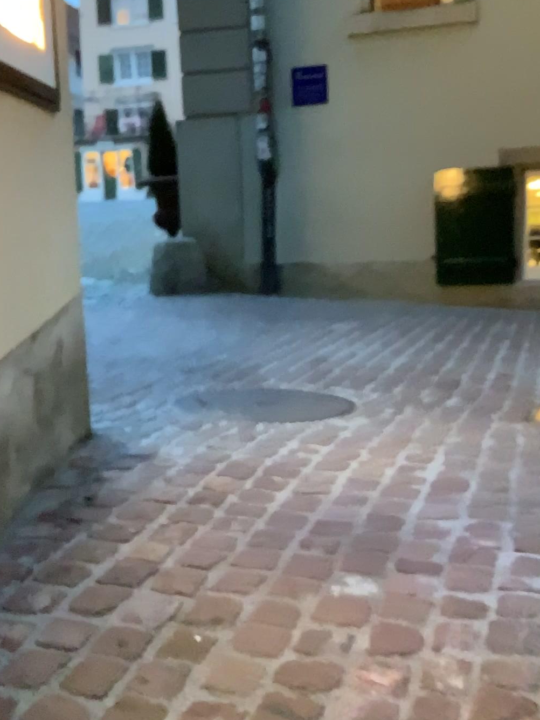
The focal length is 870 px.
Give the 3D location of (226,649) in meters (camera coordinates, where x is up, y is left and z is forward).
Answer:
(-0.49, 0.07, 1.49)

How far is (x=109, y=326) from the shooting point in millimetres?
4859

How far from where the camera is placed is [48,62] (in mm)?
2267

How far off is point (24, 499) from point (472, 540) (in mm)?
1069

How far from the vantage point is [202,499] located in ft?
7.22

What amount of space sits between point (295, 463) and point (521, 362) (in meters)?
2.08

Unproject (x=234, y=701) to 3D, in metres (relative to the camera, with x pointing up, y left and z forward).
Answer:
(-0.52, 0.05, 1.34)

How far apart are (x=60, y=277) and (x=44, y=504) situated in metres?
0.67

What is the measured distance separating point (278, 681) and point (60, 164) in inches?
64.7

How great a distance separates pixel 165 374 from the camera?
3.78 meters

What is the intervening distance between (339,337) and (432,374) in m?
1.01

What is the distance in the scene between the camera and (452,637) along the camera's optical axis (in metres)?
1.50

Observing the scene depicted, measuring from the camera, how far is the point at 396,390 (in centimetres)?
358

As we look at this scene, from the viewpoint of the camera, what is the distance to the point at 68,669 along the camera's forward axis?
1437mm

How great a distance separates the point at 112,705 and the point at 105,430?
5.00 ft

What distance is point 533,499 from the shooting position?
217 centimetres

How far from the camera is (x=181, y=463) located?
250 centimetres

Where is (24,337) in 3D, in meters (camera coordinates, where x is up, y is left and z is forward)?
(0.06, 0.62, 2.18)
